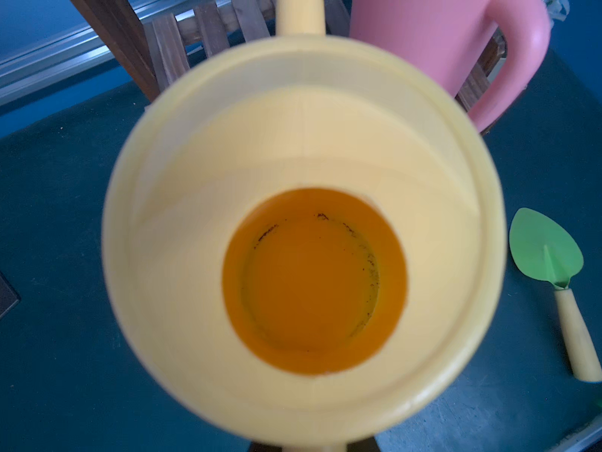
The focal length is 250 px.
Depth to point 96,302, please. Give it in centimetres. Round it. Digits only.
35
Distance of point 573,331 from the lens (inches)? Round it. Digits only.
11
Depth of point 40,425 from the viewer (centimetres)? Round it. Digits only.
31
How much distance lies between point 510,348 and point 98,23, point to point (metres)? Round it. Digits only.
0.50
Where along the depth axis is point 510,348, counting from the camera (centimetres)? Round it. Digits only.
30
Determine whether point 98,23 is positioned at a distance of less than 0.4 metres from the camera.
yep
